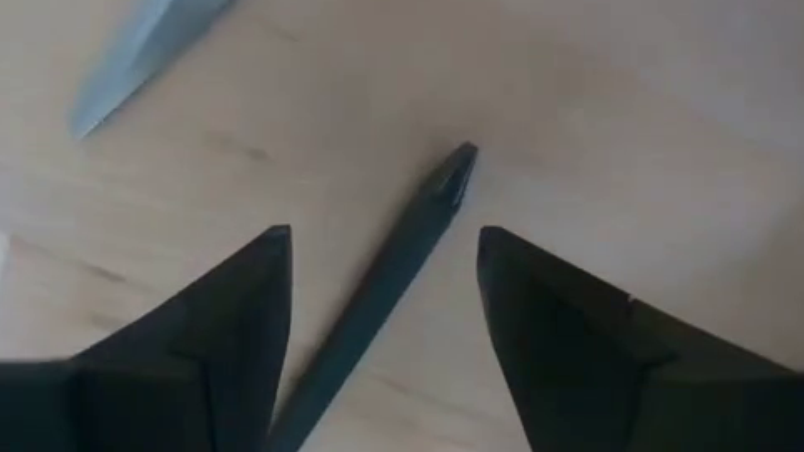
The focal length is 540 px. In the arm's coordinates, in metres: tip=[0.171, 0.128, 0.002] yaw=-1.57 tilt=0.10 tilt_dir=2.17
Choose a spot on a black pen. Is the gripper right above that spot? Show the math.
Black pen: pixel (386, 271)
Where the gripper would land: (393, 209)
Error right in the picture ≈ -0.001 m
Error up in the picture ≈ -0.014 m
Picture right, in the arm's axes = (cos(yaw), sin(yaw)) = (cos(-1.57), sin(-1.57)) = (0.001, -1.000)
Picture up, in the arm's axes = (-sin(yaw), cos(yaw)) = (1.000, 0.001)
Move = error right × picture right + error up × picture up = -0.001 × (0.001, -1.000) + (-0.014) × (1.000, 0.001) = (-0.014, 0.001) m
Goal = tip + move = (0.171, 0.128) + (-0.014, 0.001) = (0.157, 0.129) m
Length of the move = √((-0.014)² + 0.001²) = 0.014 m
Lined up (within 0.02 m)? 0.014 < 0.02, so yes
